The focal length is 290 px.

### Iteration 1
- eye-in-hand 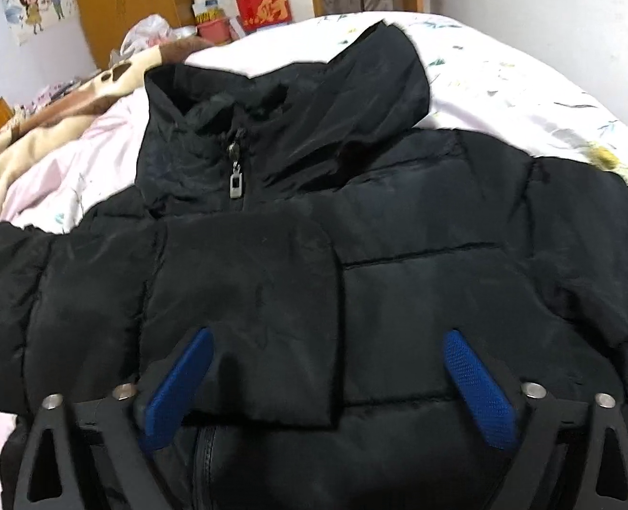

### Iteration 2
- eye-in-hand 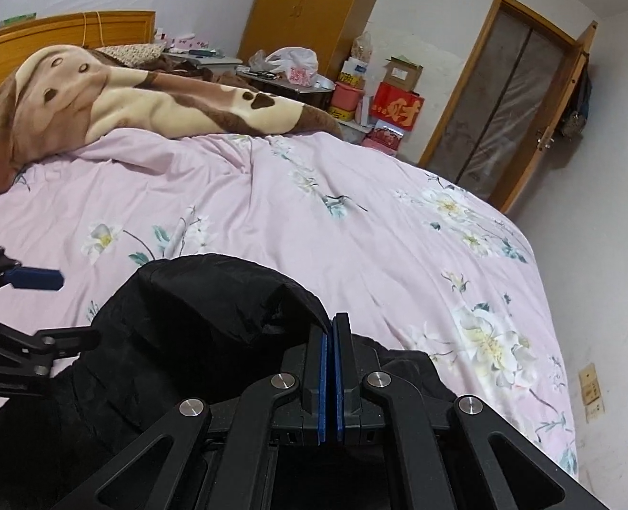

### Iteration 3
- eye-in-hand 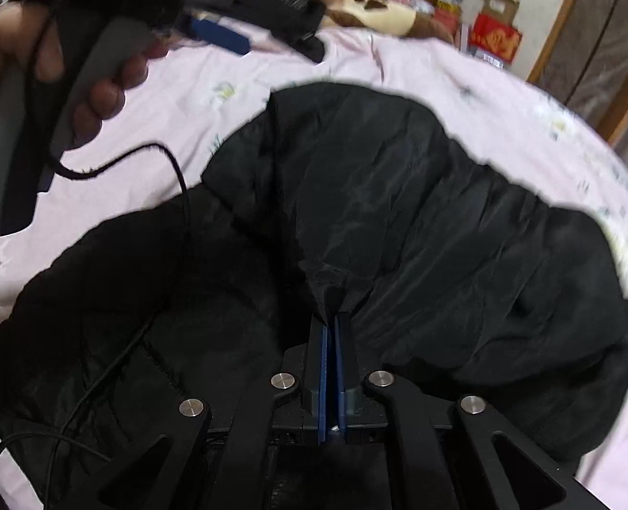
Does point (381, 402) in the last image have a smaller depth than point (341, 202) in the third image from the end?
yes
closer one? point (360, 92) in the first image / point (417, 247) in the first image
point (417, 247) in the first image
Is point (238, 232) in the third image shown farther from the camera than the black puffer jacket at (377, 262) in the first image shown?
yes
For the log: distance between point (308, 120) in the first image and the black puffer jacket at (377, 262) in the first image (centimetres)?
roughly 12.3 centimeters
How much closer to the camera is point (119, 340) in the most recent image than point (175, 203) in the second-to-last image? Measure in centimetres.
35.0 centimeters
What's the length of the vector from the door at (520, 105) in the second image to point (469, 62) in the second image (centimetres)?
roughly 69.4 centimeters
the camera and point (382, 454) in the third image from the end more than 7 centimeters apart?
yes
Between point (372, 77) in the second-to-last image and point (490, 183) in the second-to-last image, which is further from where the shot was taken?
point (490, 183) in the second-to-last image
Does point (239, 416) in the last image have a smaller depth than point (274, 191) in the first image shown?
yes
